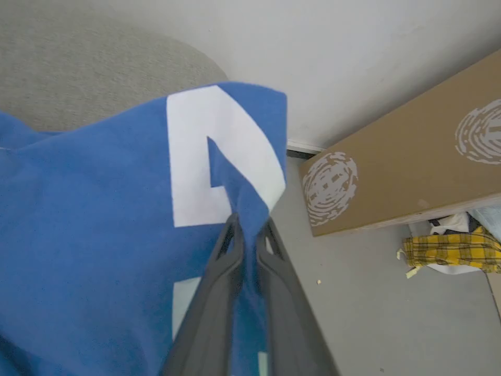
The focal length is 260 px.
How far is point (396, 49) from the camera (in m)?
0.457
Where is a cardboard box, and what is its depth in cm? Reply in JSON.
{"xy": [478, 145], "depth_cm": 41.5}
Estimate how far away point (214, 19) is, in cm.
37.6
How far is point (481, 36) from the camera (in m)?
0.439
